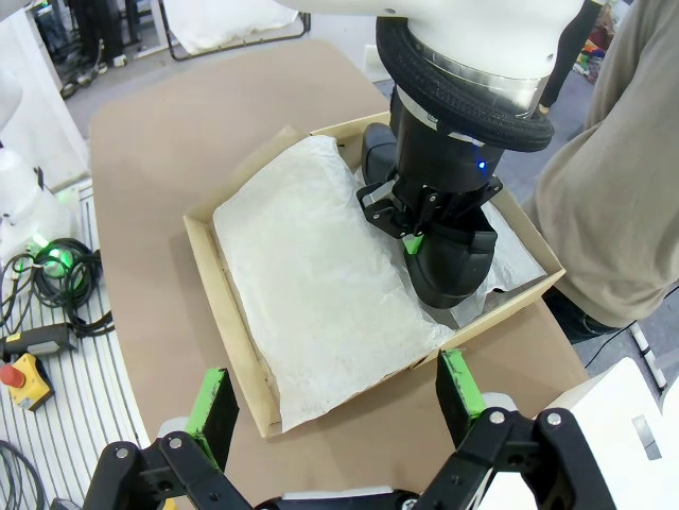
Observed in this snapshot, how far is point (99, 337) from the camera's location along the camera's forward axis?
1.997 ft

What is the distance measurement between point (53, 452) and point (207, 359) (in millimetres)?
403

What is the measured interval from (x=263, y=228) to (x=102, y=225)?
30.6 centimetres

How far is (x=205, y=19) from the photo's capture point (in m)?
2.07

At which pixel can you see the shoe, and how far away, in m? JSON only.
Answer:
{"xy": [451, 260], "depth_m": 0.332}

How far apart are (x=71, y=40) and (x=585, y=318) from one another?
11.759 ft

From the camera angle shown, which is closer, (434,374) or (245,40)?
(434,374)

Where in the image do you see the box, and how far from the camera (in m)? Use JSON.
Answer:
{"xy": [218, 292], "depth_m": 0.490}

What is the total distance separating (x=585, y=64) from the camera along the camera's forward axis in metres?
2.50

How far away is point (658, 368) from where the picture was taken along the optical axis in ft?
4.00

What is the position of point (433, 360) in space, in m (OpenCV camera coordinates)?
(0.123, 0.129, 0.486)

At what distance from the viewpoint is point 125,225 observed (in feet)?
1.85

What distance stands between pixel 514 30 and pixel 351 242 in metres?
0.32

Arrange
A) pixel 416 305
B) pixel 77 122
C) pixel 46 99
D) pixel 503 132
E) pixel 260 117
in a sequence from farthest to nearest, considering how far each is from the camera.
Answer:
1. pixel 77 122
2. pixel 46 99
3. pixel 260 117
4. pixel 416 305
5. pixel 503 132

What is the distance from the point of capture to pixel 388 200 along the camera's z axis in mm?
291

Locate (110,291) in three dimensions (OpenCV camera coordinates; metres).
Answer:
(-0.346, 0.043, 0.507)

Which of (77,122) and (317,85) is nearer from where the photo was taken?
(317,85)

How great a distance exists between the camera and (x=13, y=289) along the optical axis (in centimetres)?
56.9

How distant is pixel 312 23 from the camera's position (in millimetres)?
2519
